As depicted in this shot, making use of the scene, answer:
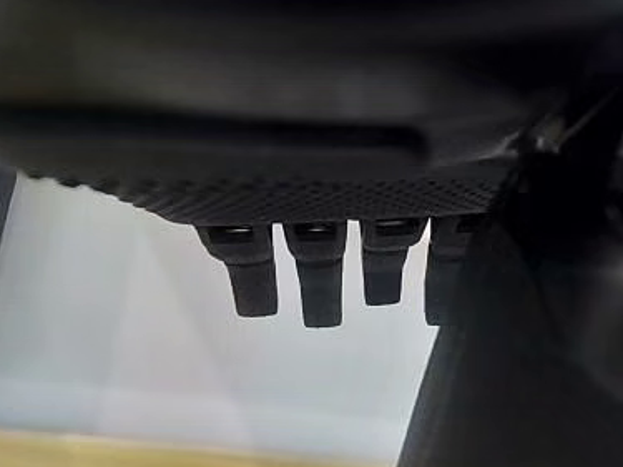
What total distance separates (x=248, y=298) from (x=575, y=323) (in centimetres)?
12.2

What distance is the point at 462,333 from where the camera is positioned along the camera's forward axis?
0.060m

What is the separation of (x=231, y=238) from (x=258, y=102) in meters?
0.075

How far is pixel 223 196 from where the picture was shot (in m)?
0.083

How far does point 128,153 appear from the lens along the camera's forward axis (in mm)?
61

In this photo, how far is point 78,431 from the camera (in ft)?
0.917

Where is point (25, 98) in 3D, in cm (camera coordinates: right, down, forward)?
(-2.8, -1.3, 5.3)

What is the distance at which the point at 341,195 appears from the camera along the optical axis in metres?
0.082

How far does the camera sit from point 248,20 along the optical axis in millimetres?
46

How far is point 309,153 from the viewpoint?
6.2 cm

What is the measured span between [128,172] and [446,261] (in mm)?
80

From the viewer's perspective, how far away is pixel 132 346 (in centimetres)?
29.0

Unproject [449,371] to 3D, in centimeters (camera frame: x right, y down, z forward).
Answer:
(1.7, 1.7, 6.1)

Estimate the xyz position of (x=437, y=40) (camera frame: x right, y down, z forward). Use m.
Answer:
(0.012, -0.018, 0.047)

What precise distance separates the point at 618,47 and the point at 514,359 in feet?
0.108

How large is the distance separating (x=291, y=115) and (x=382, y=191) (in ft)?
0.094

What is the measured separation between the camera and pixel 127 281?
294mm

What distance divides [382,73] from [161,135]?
2.5 cm
